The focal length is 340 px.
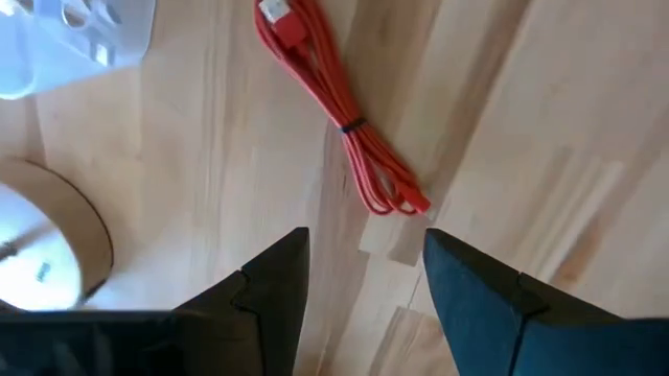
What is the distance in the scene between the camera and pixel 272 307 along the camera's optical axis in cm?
6.7

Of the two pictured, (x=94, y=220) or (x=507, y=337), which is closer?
(x=507, y=337)

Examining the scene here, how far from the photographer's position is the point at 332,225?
250mm

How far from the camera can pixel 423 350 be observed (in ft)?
0.922

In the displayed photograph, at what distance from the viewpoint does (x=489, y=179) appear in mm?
214

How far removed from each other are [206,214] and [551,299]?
0.251 meters

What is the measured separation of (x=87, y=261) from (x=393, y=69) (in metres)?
0.288

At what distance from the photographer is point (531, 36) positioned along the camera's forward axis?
7.04 inches

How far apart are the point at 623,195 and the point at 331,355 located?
0.252m

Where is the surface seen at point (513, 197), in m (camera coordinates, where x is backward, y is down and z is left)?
(-0.215, 0.004, -0.113)

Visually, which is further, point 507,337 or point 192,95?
point 192,95

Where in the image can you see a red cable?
[340,117]

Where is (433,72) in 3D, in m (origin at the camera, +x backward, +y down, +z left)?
(-0.196, -0.069, -0.056)

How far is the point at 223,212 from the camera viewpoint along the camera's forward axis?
26.4cm

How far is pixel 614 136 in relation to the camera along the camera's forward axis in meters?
0.190

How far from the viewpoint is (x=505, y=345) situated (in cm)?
6.3

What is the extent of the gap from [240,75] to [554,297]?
209 mm

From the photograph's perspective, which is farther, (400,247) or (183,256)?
(183,256)
